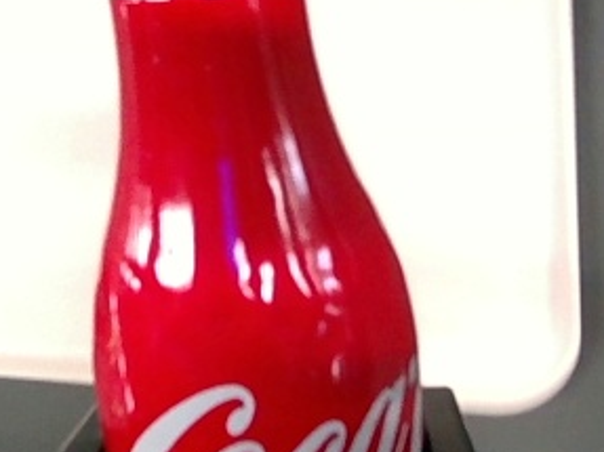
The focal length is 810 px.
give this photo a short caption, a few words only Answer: close-up of a red coca-cola bottle
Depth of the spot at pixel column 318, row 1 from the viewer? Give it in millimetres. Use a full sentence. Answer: The spot at pixel column 318, row 1 is at a depth of 312 mm.
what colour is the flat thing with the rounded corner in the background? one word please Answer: white
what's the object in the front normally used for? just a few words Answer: holding a drink
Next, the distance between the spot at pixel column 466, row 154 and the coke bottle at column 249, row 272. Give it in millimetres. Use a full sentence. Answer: The spot at pixel column 466, row 154 and the coke bottle at column 249, row 272 are 220 mm apart.
